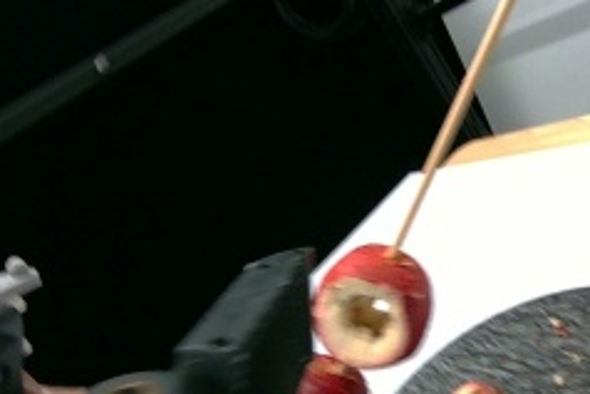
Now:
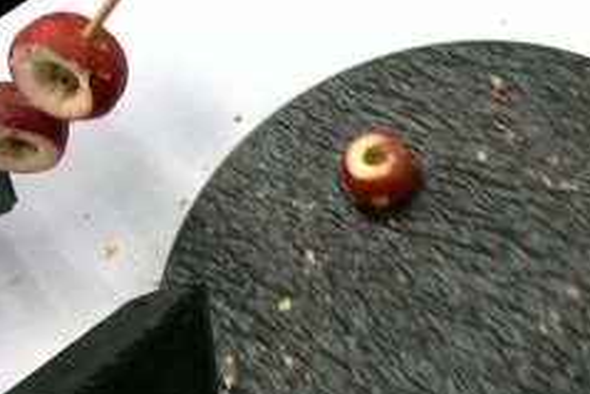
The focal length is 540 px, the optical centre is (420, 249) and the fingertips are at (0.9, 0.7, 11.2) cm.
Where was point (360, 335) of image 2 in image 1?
out of view
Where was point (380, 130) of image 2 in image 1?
[475, 382]
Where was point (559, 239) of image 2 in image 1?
out of view
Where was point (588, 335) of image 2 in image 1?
out of view
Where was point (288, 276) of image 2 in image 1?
out of view
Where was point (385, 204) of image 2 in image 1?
out of view
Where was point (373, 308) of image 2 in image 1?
out of view
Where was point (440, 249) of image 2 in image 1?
out of view
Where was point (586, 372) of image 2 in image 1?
out of view
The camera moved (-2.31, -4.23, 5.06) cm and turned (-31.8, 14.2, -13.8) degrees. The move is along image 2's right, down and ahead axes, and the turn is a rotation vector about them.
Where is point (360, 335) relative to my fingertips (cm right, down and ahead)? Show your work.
Same point in image 1: out of view, so can't triangulate
Estimated depth: about 19.4 cm
Right of the camera = (x - centre x) * depth / focal length = (360 - 420) * 19.4 / 540 = -2.2 cm
Down from the camera = (y - centre y) * depth / focal length = (335 - 249) * 19.4 / 540 = 3.1 cm
Offset = (right, down, depth) - fingertips = (-2.2, 3.1, 19.4) - (0.9, 0.7, 11.2) = (-3.1, 2.4, 8.2) cm
Between the fingers? no
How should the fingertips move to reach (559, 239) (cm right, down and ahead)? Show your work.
Same point in image 1: out of view, so can't triangulate
Estimated depth: about 19.3 cm
Right of the camera = (x - centre x) * depth / focal length = (559 - 420) * 19.3 / 540 = 5.0 cm
Down from the camera = (y - centre y) * depth / focal length = (239 - 249) * 19.3 / 540 = -0.4 cm
Offset = (right, down, depth) - fingertips = (5.0, -0.4, 19.3) - (0.9, 0.7, 11.2) = (4.1, -1.1, 8.1) cm
Between the fingers? no
